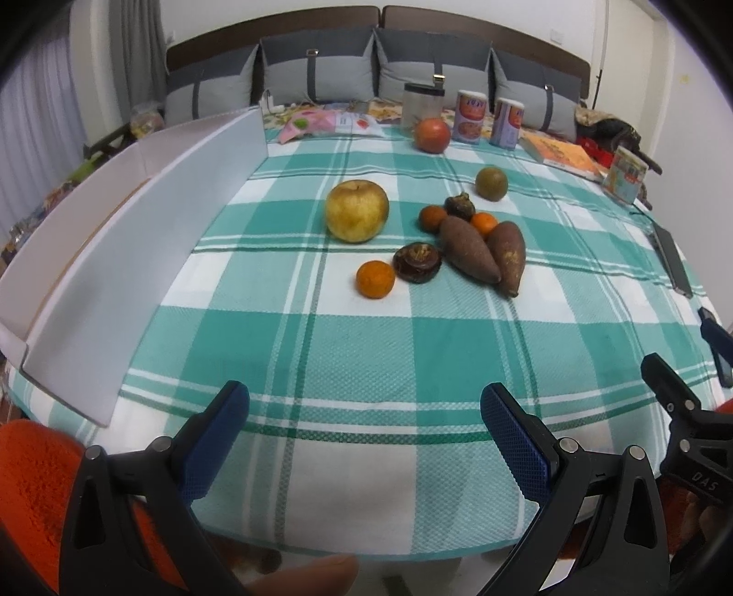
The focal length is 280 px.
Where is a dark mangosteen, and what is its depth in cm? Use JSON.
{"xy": [417, 262], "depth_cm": 23.5}
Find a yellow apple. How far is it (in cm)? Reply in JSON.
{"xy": [358, 210], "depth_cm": 24.8}
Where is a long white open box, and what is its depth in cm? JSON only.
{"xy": [138, 220], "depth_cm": 18.3}
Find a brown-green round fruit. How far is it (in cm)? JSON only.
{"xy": [491, 184], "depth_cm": 32.8}
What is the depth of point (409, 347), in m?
0.204
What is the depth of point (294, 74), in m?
0.972
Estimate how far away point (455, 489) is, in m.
0.138
